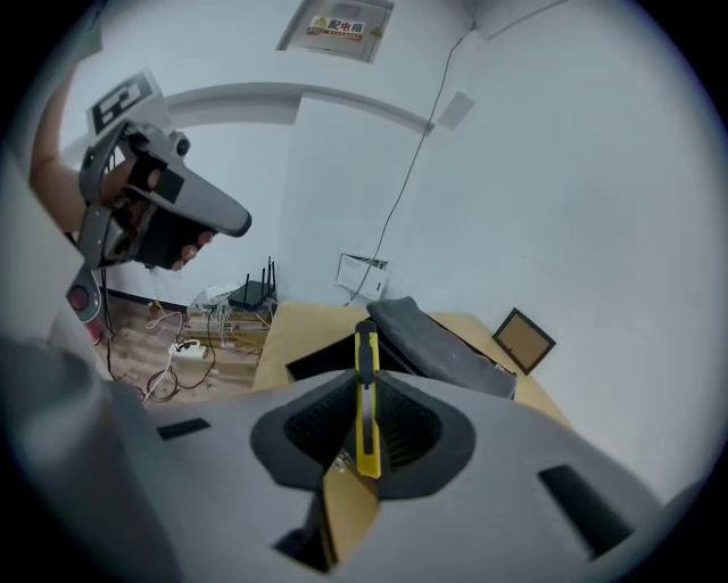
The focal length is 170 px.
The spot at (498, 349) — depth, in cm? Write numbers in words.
forty centimetres
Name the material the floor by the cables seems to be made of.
It seems to be wood or a wood-look covering.
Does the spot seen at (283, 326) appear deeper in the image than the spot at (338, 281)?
nope
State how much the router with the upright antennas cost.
The photo doesn't show what the router cost, so I can't tell.
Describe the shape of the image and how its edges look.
Round fisheye view with dark, blurry edges.
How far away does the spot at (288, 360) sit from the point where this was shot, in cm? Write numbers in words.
twenty-five centimetres
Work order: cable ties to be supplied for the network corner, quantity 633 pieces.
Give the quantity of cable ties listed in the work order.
The work order lists 633 pieces.
